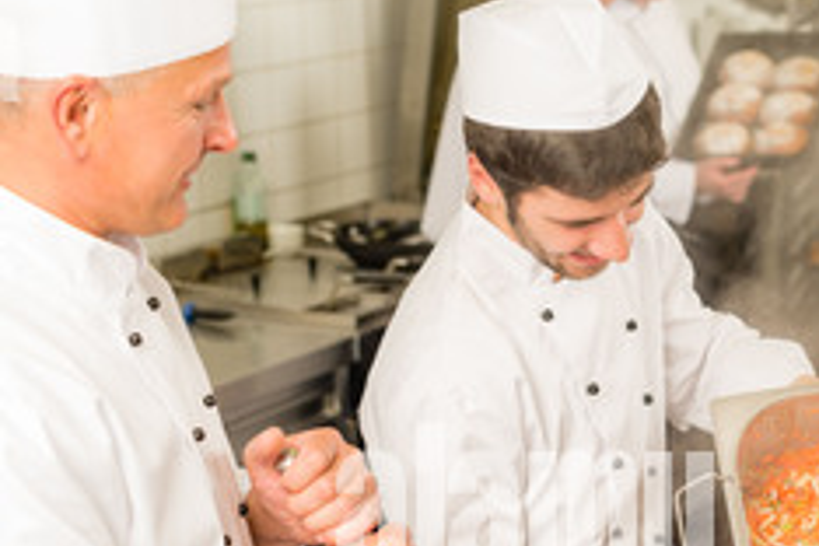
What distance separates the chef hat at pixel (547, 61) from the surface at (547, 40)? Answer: 0.03 m
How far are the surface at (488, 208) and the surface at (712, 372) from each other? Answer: 0.41 m
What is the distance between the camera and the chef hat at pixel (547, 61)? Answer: 2.67 m
